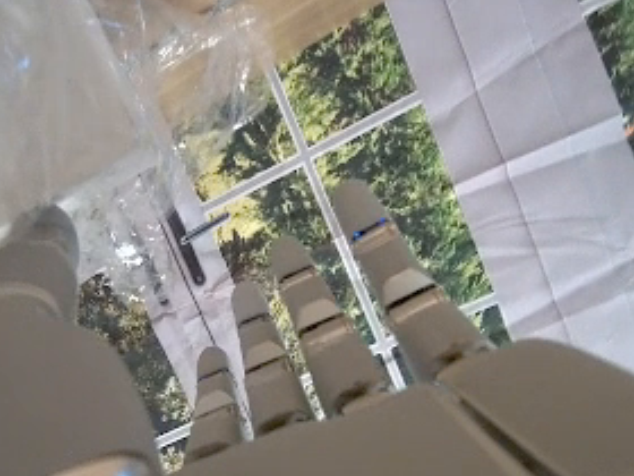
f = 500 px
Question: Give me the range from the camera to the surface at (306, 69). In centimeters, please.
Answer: Approximately 51.2 cm.

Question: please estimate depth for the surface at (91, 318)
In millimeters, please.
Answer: Somewhere near 521 mm.

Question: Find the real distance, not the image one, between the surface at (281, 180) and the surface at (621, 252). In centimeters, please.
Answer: Roughly 32.6 cm.

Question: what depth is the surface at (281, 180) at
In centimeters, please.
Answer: I'd estimate 52.0 cm.

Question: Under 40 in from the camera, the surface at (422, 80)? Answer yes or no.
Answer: Yes.

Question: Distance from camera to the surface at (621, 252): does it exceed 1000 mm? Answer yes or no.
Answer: No.

